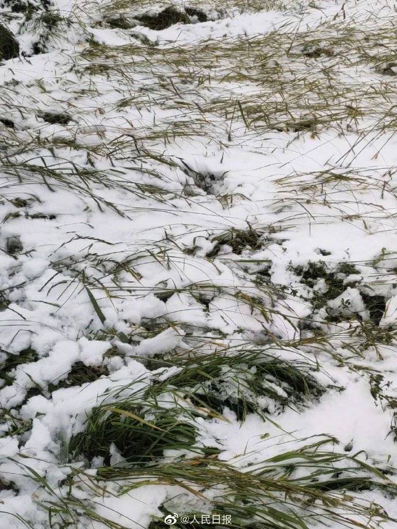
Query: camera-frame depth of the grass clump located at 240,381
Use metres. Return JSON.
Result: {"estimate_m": 1.378}
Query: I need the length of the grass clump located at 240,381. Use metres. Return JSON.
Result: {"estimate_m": 0.420}
